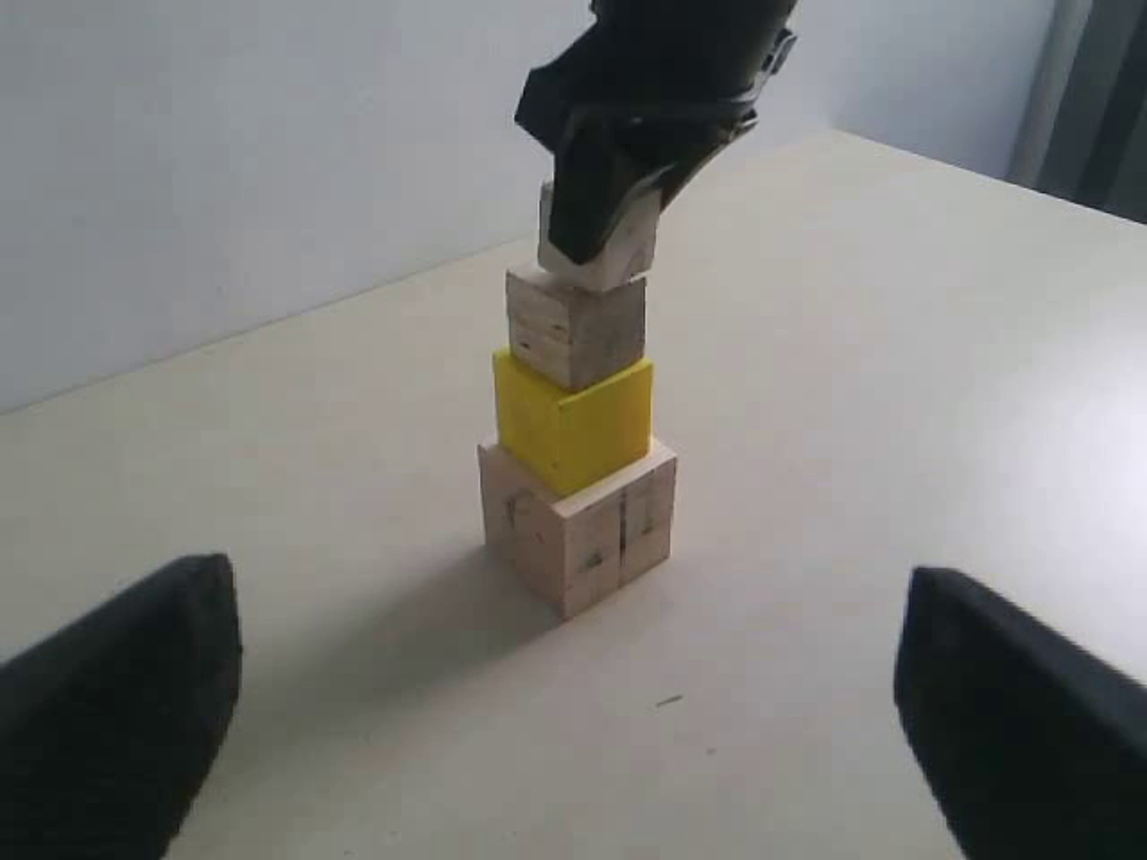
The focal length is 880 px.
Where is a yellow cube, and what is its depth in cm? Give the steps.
Position in the image: (576, 438)
Edges: (498, 421), (649, 426)
Span in pixels = sqrt((649 - 498)**2 + (426 - 421)**2) = 151 px
Actual span ~ 8.0 cm
Depth = focal length * actual span / span in pixels = 880 * 8.0 / 151 = 46.6 cm
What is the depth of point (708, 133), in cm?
34.2
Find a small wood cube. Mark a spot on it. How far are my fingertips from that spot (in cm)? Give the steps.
Where the fingertips would meet: at (581, 625), depth ~ 12.0 cm
Small wood cube: at (576, 547), depth ~ 45.8 cm
Ahead = object depth - fingertip depth = 45.8 - 12.0 = 33.8 cm
Right of the fingertips ~ 0.2 cm
Down from the fingertips ~ 5.0 cm
Distance = sqrt(ahead**2 + right**2 + down**2) = sqrt(33.8**2 + 0.2**2 + 5.0**2) = 34.2 cm
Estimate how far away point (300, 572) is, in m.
0.517
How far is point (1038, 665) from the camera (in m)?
0.090
